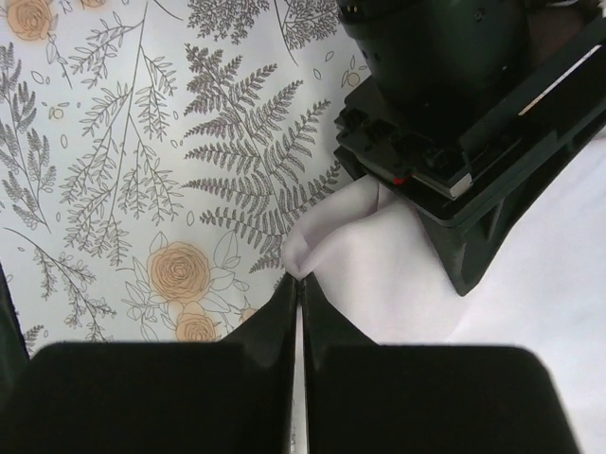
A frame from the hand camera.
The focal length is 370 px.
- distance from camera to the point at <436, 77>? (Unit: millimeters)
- 124 mm
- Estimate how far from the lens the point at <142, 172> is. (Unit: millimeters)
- 228 mm
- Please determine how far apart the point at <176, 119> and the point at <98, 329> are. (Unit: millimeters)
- 146 mm
